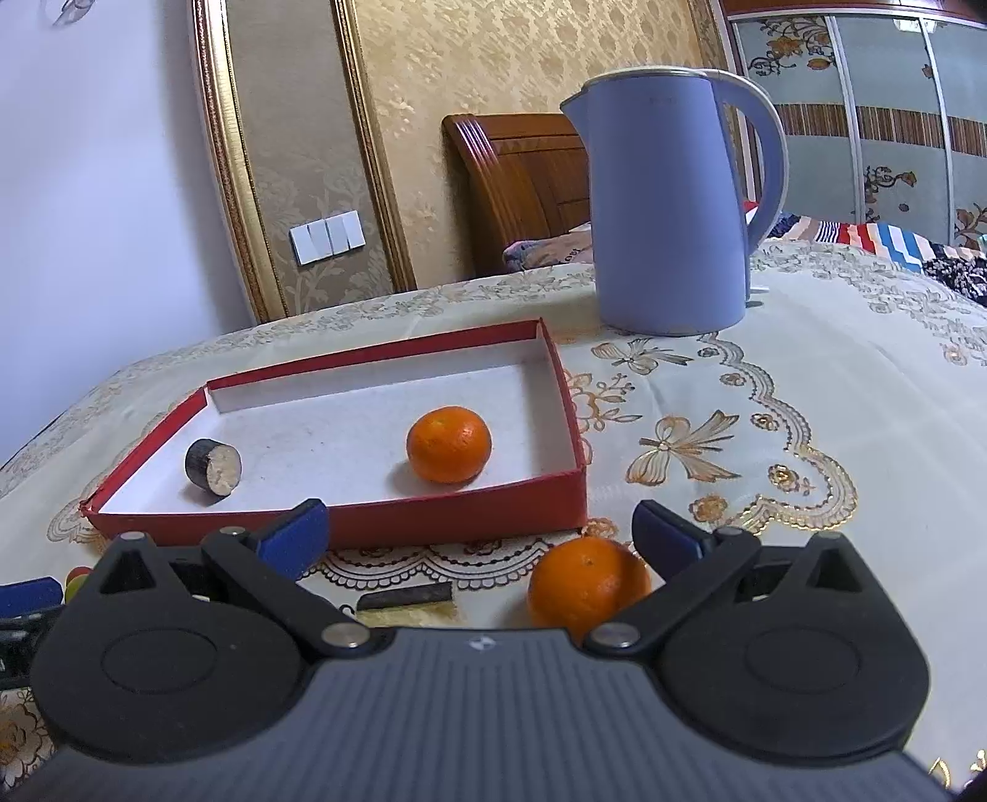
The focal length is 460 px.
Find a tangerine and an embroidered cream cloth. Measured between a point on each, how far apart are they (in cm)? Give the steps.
Tangerine: at (447, 443), depth ~ 22.8 cm
Embroidered cream cloth: at (838, 408), depth ~ 22.1 cm
Offset in the image plane ~ 23.8 cm
Depth offset = 22.8 - 22.1 = 0.7 cm
Straight-line distance = sqrt(offset in the image plane**2 + depth offset**2) = sqrt(23.8**2 + 0.7**2) = 23.8 cm
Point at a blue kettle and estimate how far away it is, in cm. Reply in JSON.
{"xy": [673, 237], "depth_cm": 33.6}
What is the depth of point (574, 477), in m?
0.182
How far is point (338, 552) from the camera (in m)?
0.211
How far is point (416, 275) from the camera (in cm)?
120.5
